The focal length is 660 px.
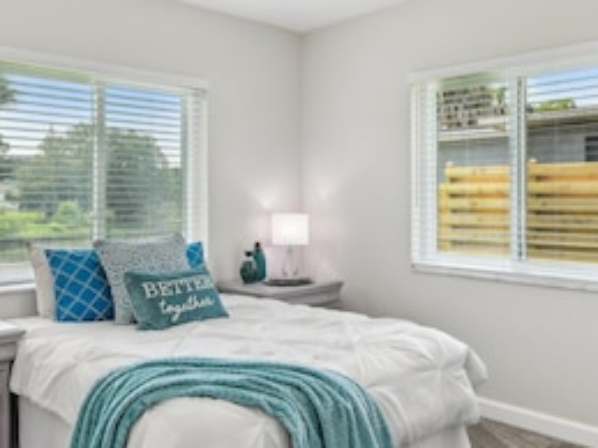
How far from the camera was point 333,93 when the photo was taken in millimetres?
4762

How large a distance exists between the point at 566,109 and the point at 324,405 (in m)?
2.29

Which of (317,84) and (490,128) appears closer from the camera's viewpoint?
(490,128)

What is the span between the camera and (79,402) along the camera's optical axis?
2.45 m

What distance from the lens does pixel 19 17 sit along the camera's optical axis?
3.62m

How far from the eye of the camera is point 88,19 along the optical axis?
3.90 m

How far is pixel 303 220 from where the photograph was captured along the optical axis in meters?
4.56

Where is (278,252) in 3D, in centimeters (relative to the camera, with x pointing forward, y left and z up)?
(487, 14, -21)

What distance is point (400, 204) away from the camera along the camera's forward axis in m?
4.34

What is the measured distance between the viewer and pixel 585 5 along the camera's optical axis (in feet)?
11.0

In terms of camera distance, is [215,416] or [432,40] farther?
[432,40]

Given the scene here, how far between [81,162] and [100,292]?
913 mm

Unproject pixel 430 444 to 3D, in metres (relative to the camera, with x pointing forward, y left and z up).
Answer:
(2.76, -0.55, -0.91)

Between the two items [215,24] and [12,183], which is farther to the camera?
[215,24]

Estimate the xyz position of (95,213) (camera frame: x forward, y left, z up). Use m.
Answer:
(4.00, 1.20, 0.07)

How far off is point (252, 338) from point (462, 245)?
68.0 inches

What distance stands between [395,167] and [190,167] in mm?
1369

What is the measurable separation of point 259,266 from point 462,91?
5.75 ft

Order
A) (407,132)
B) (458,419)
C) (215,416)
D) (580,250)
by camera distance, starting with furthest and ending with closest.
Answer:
1. (407,132)
2. (580,250)
3. (458,419)
4. (215,416)

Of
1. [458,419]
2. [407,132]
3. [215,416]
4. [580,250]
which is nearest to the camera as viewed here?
[215,416]

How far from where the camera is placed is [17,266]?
3.66 meters

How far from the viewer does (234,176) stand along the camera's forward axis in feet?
15.1

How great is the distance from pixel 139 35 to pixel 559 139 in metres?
2.58
